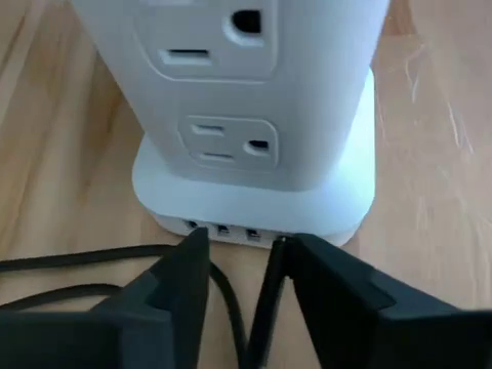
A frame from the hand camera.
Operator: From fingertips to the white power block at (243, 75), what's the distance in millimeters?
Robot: approx 58 millimeters
